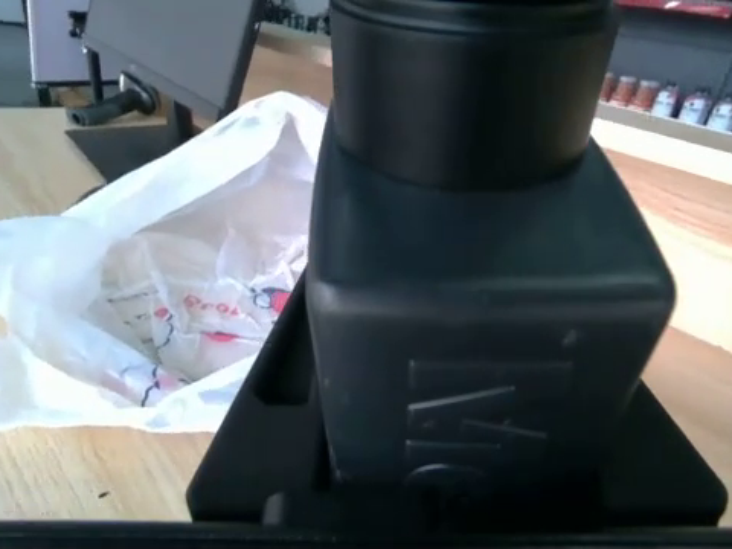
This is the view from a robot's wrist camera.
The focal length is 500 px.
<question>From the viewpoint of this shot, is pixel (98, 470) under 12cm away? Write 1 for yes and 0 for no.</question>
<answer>0</answer>
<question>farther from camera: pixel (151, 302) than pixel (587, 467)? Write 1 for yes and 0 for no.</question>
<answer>1</answer>
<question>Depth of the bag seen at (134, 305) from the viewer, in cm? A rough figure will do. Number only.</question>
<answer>37</answer>
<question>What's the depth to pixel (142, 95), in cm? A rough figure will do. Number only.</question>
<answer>82</answer>
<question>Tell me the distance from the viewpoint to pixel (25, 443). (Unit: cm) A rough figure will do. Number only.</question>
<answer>26</answer>
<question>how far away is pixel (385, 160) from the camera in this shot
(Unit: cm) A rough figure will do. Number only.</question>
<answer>6</answer>
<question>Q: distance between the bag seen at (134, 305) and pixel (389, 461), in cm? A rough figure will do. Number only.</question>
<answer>35</answer>
